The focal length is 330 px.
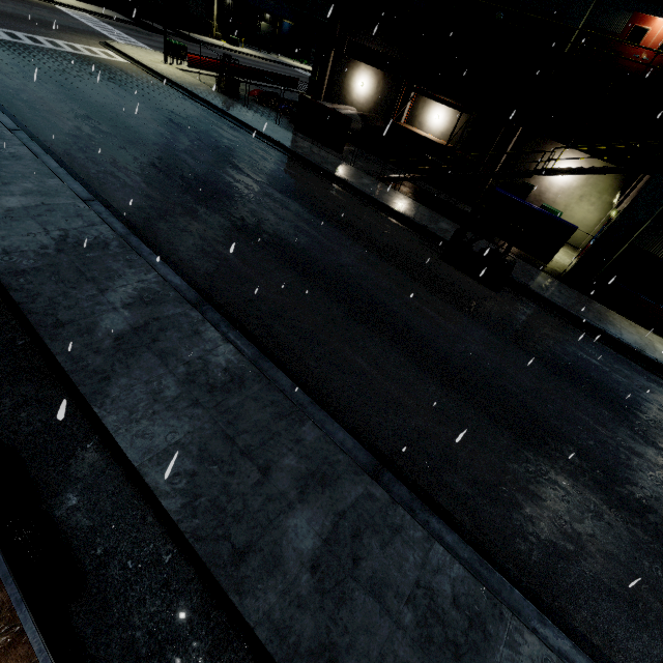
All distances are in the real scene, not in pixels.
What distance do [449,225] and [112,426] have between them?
16.2 m

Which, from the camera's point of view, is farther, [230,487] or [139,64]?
[139,64]

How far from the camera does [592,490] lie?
697 centimetres

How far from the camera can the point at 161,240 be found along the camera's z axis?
9.05 metres

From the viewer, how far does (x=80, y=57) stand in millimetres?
20812

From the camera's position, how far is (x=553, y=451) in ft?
24.6

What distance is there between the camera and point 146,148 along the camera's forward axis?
13367 millimetres

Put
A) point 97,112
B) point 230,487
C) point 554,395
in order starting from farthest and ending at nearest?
1. point 97,112
2. point 554,395
3. point 230,487

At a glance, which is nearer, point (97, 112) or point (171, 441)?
point (171, 441)

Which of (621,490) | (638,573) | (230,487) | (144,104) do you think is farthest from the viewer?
(144,104)

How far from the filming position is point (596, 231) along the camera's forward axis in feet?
66.1

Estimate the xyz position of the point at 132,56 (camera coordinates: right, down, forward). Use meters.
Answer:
(-14.49, -19.99, 24.09)

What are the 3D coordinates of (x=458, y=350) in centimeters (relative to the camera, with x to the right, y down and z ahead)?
(356, 54, 930)

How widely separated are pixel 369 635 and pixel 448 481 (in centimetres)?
289

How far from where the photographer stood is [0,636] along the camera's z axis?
2438 millimetres

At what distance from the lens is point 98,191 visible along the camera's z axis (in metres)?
10.0

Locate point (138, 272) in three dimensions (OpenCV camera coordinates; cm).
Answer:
(-435, -132, 746)

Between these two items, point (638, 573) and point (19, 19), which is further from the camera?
point (19, 19)

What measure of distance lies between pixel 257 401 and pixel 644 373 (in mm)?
13465

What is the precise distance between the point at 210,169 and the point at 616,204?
22.2m

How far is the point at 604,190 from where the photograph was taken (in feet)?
63.7

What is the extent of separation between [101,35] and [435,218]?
3327 cm

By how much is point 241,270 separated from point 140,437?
5.34m
